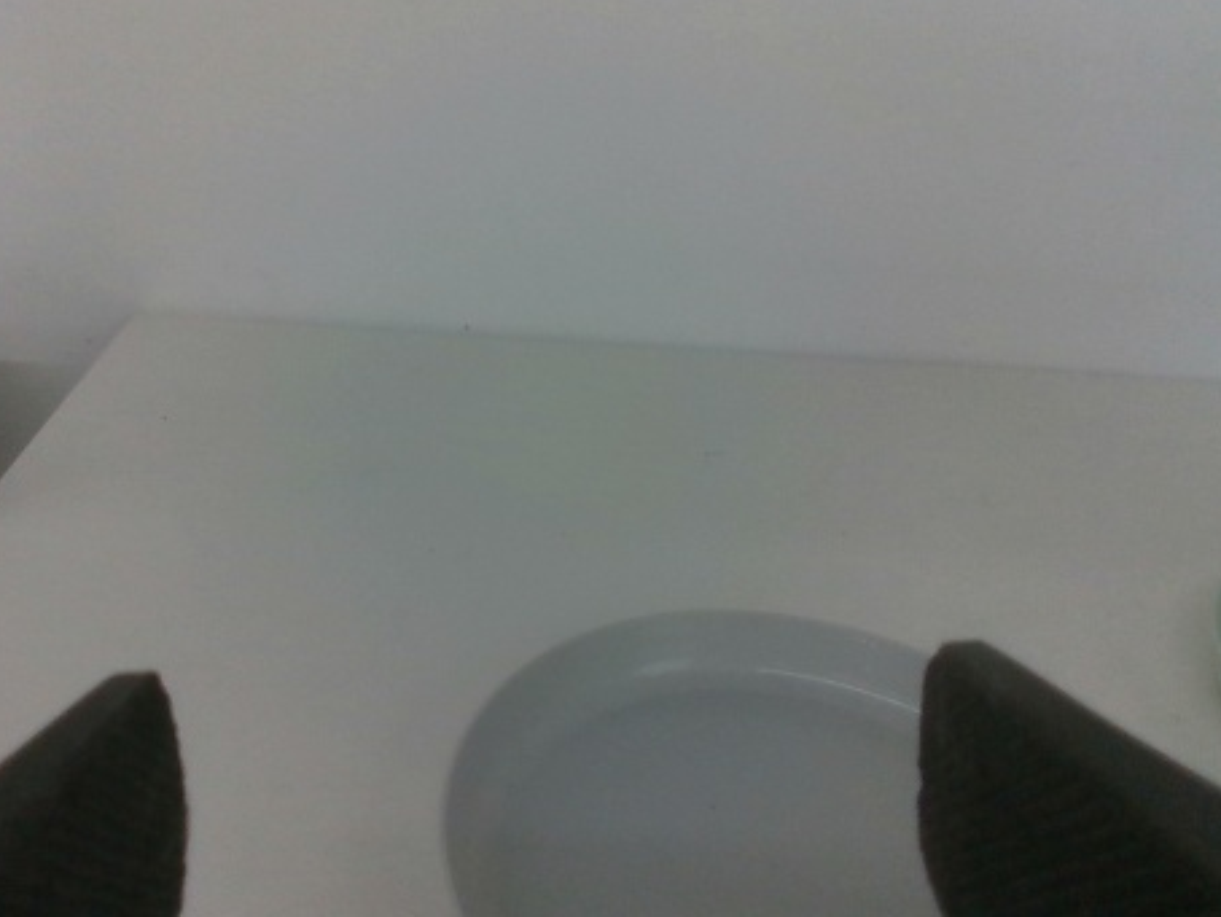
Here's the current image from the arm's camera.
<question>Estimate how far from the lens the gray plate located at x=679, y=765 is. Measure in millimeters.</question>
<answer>358 millimeters</answer>
